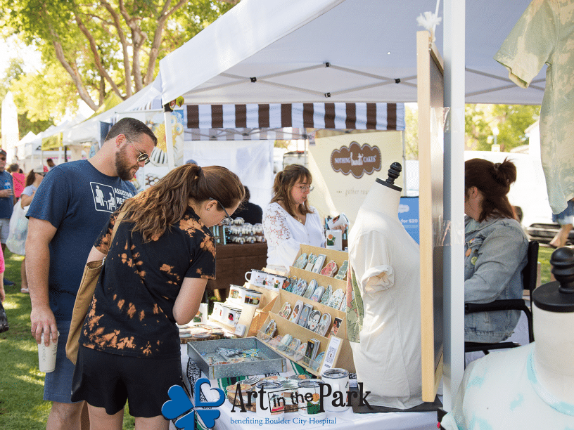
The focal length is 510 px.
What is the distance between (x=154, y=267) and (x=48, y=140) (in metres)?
11.5

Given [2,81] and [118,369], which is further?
[2,81]

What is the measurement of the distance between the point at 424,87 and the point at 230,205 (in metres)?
1.04

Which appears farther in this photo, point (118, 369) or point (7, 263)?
point (7, 263)

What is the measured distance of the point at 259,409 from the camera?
6.20 ft

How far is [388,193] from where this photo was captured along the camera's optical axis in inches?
68.8

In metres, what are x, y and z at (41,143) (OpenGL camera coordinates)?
(-6.10, 1.77, -12.44)

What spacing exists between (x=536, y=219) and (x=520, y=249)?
36.1 feet

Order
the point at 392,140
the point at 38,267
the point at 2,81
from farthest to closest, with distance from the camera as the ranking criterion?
the point at 2,81 → the point at 392,140 → the point at 38,267

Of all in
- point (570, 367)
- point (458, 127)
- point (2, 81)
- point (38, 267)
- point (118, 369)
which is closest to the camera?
point (570, 367)

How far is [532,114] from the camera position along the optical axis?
24953 millimetres

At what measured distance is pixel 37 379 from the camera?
4237 millimetres

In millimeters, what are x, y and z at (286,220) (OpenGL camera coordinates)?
(-4, -43, -4249)

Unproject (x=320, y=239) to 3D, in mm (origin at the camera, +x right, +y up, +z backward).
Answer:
(288, -209, -4433)

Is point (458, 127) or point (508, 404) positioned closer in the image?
point (508, 404)

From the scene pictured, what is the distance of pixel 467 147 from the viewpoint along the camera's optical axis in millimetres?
34171

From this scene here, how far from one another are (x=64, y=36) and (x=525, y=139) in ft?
76.7

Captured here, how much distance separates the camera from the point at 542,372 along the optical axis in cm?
107

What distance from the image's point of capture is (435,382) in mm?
1432

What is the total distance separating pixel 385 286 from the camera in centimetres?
173

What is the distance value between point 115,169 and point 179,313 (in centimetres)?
103

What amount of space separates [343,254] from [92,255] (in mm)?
1310

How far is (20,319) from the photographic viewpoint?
19.2 feet
